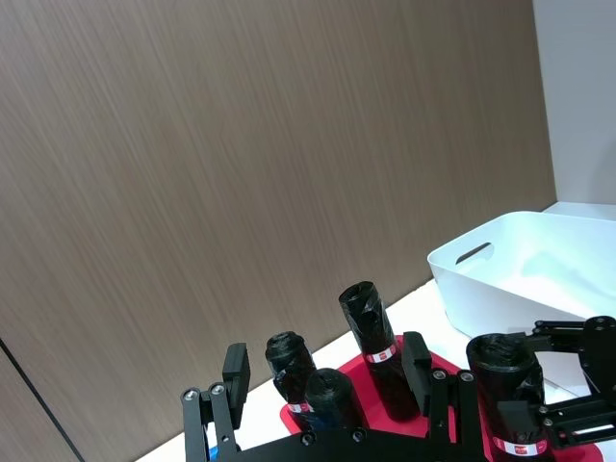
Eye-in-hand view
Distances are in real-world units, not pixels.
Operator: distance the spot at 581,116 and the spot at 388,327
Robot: 646 mm.
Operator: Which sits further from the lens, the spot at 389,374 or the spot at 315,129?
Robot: The spot at 315,129.
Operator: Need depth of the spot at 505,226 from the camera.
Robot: 597 mm.
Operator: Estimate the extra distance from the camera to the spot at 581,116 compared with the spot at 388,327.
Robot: 328 mm.
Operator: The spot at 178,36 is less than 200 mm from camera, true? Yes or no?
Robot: No.
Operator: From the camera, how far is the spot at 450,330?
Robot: 559 mm.
